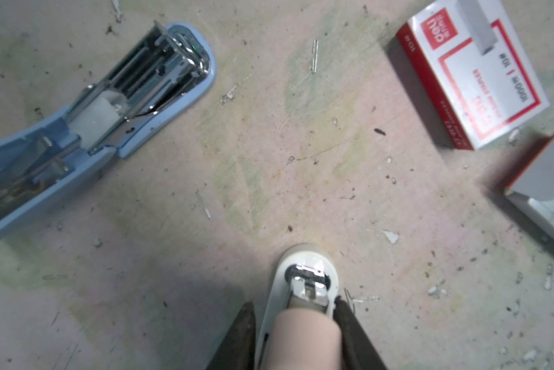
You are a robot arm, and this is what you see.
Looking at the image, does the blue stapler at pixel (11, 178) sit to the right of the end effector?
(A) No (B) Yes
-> (A) No
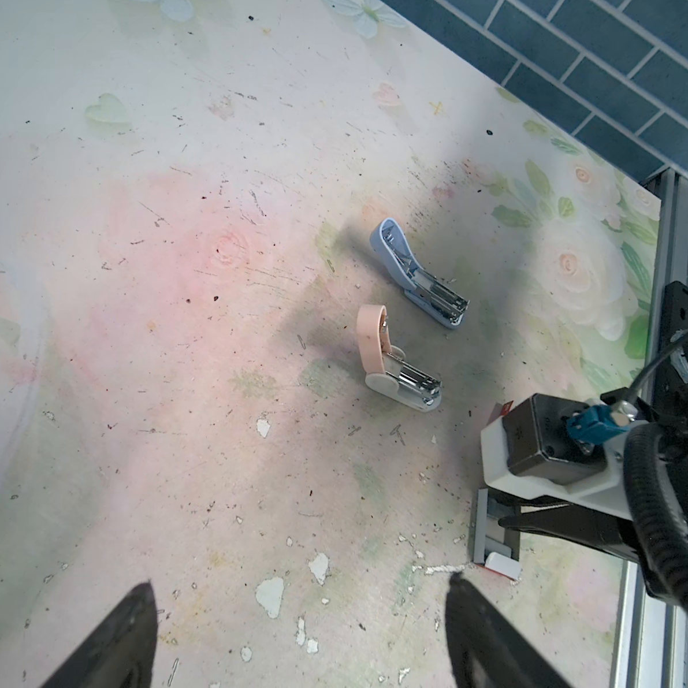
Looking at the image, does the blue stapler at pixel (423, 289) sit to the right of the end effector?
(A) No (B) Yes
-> (B) Yes
